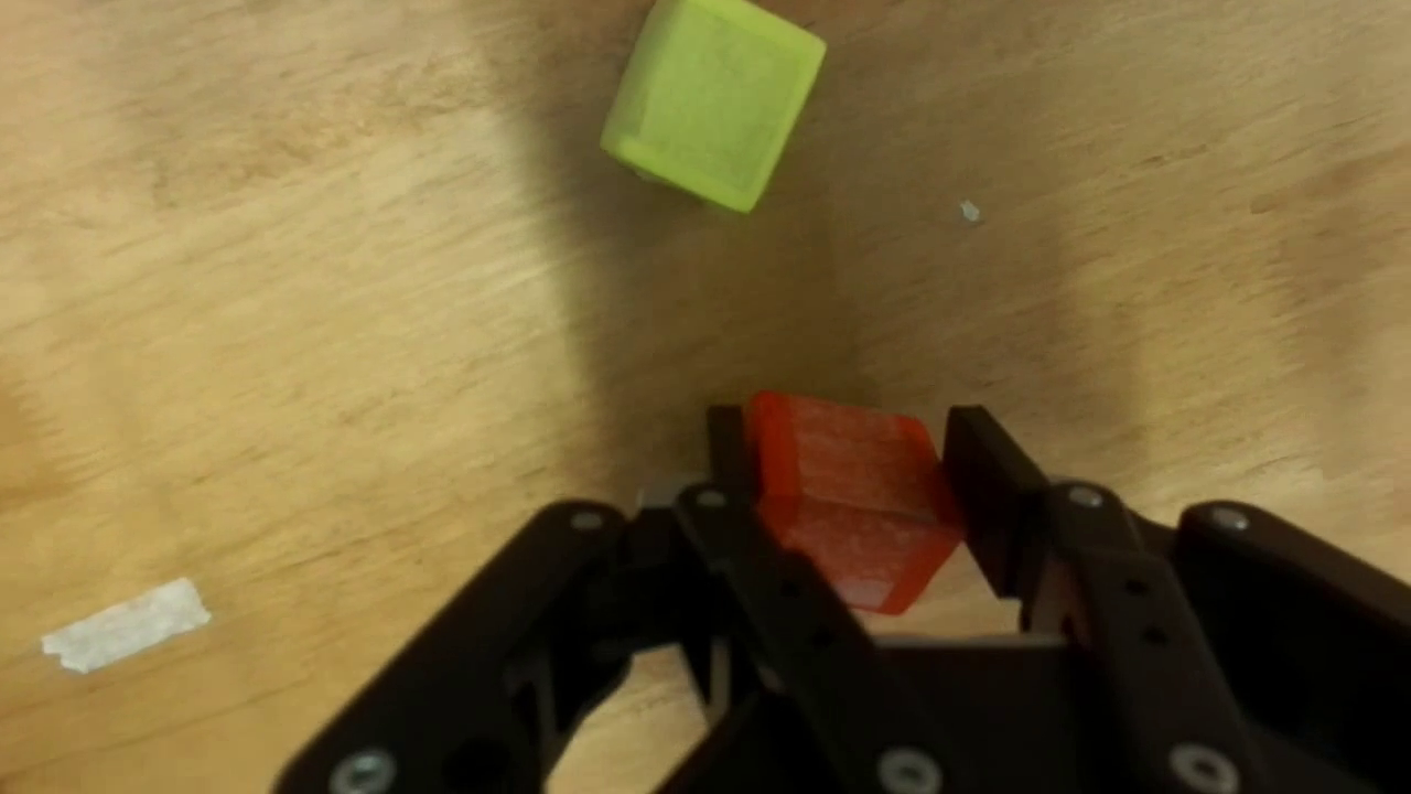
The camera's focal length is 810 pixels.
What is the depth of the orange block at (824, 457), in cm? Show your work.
Actual size: about 4.8 cm
Opposite edges: (757, 394), (940, 566)
Apparent size = sqrt((940 - 757)^2 + (566 - 394)^2) = 251 px
Depth = focal length * actual size / apparent size = 810 * 4.8 / 251 = 15.5 cm
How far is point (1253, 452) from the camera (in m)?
0.190
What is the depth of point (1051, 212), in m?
0.176
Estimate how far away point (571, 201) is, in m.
0.173
